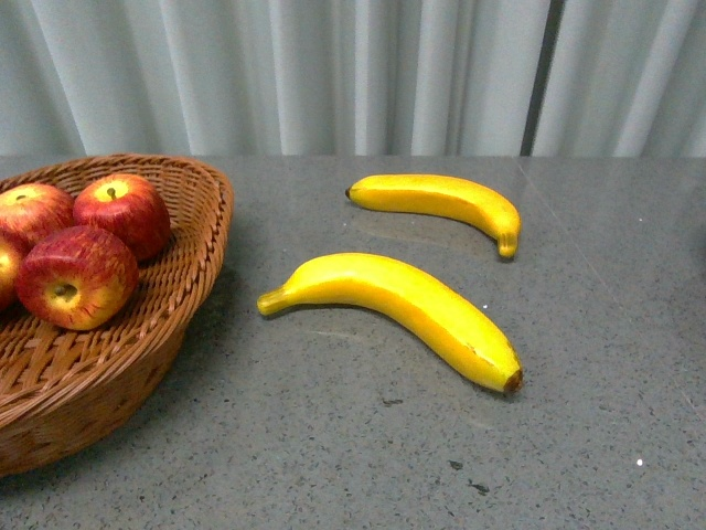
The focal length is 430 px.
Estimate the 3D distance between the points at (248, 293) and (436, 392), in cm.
17.8
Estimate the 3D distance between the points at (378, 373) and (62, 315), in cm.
22.2
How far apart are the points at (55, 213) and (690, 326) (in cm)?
50.9
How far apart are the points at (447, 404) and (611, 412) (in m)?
0.101
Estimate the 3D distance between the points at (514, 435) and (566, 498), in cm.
3.9
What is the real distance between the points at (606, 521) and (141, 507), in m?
0.235
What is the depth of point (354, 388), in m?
0.282
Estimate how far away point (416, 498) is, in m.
0.223
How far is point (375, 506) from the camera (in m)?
0.220
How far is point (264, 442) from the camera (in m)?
0.251
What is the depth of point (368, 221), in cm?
46.9
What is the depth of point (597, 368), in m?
0.295
